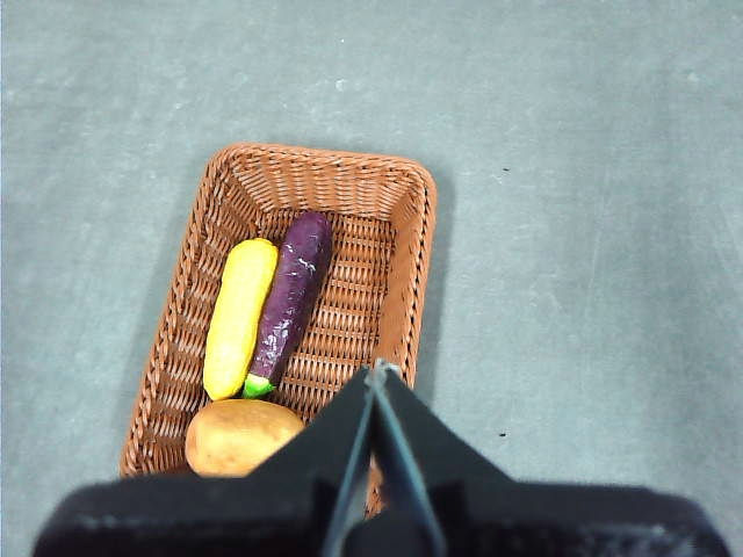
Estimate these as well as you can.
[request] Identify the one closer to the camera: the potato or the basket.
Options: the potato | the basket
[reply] the potato
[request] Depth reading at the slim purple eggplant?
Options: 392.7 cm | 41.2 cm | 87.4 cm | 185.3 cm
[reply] 41.2 cm
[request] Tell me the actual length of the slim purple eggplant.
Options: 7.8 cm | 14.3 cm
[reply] 14.3 cm
